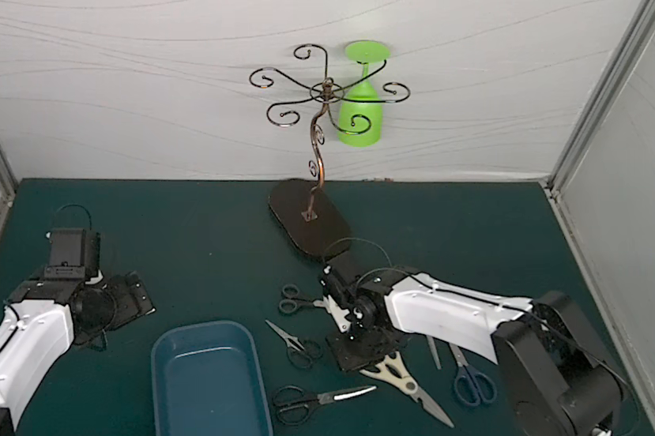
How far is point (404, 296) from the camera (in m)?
0.69
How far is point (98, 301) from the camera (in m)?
0.75
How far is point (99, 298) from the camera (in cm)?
76.0
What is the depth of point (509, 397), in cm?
55.5
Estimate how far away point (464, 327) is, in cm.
60.1
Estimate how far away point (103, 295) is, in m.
0.78
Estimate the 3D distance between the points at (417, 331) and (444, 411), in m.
0.29
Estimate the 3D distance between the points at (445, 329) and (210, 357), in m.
0.45
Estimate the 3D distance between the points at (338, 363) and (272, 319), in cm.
19.3
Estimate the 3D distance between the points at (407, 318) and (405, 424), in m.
0.32
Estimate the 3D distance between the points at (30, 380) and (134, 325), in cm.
28.6
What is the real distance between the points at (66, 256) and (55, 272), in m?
0.02
